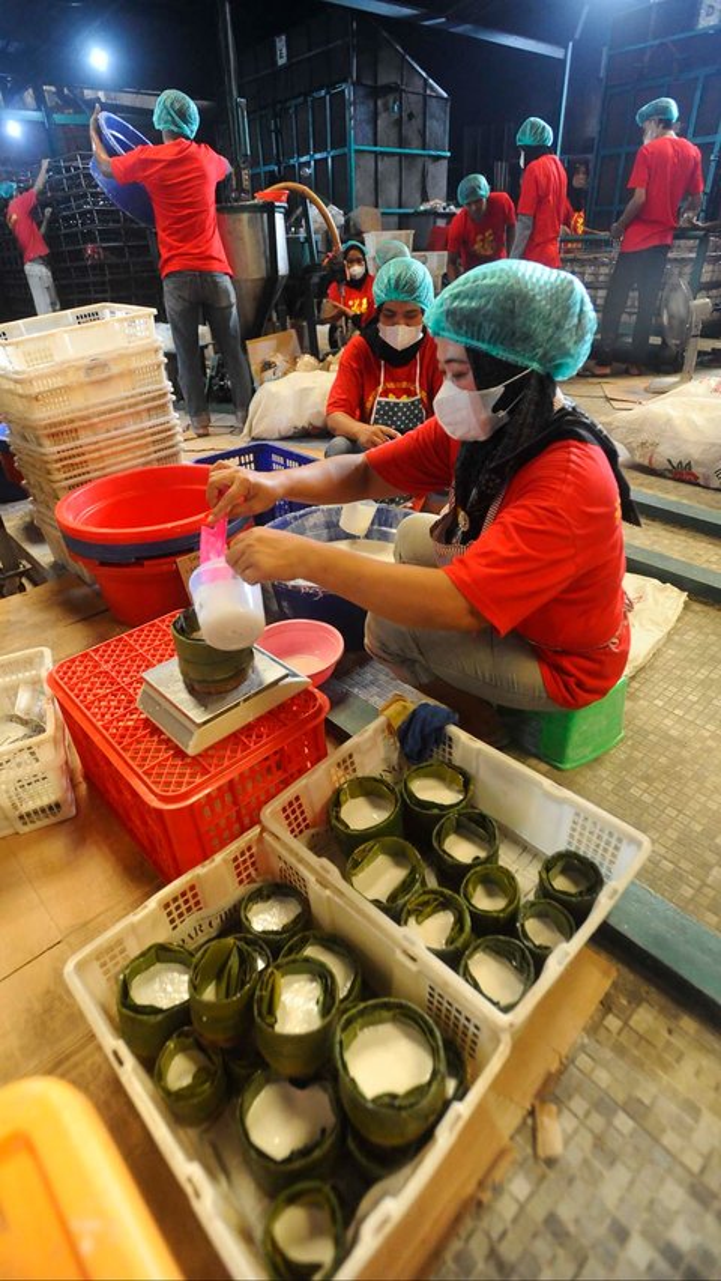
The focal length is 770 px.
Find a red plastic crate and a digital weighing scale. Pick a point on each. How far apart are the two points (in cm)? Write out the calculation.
Red plastic crate: pixel (162, 770), depth ≈ 105.3 cm
Digital weighing scale: pixel (215, 707), depth ≈ 107.5 cm
Gap across the image ≈ 10.8 cm
Depth gap = 107.5 - 105.3 = 2.2 cm
Distance = √(gap across the image² + depth gap²) = √(10.8² + 2.2²) = 11.0 cm
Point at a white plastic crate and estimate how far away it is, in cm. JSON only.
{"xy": [500, 799], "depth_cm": 114.3}
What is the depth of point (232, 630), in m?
1.044
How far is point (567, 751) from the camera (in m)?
1.288
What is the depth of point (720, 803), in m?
1.243
